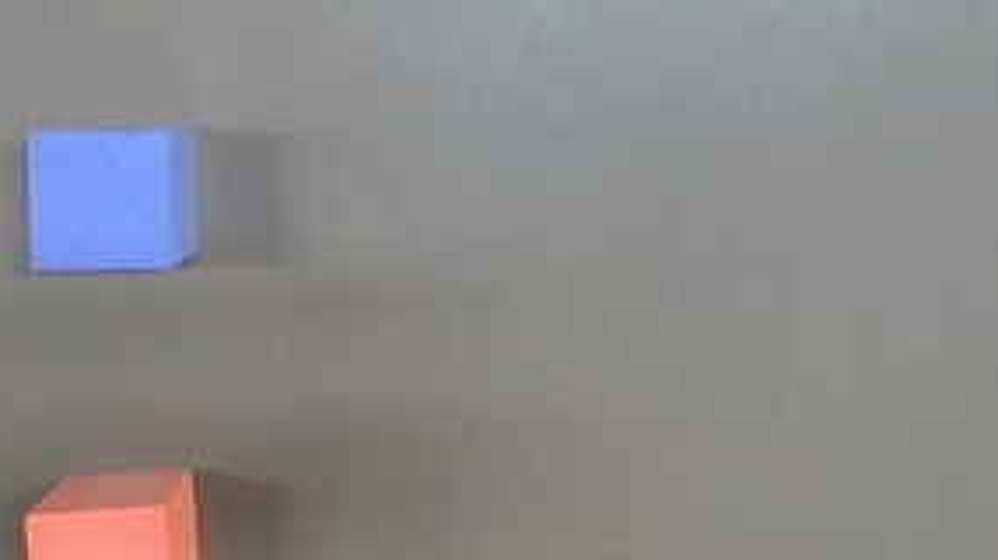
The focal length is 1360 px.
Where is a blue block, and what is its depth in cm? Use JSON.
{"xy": [113, 190], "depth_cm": 58.0}
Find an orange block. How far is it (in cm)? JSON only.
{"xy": [113, 551], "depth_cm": 59.1}
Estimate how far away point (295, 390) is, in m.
0.65
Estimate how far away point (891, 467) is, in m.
0.66
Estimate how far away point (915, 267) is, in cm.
65.6
